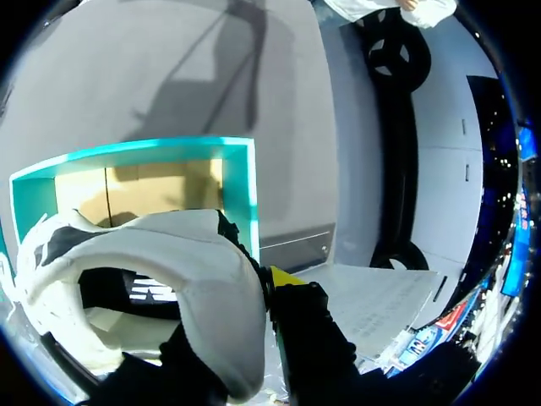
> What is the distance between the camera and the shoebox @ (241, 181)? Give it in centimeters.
That's 19.9 centimeters.
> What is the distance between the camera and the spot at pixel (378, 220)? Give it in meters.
Maybe 1.714 meters.
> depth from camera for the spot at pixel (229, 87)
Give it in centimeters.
Looks like 28.1 centimeters.
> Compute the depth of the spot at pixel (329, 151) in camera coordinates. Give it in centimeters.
I'd say 39.5 centimeters.
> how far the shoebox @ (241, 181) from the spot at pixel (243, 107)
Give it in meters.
That's roughly 0.183 meters.
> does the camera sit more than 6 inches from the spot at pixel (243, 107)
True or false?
True
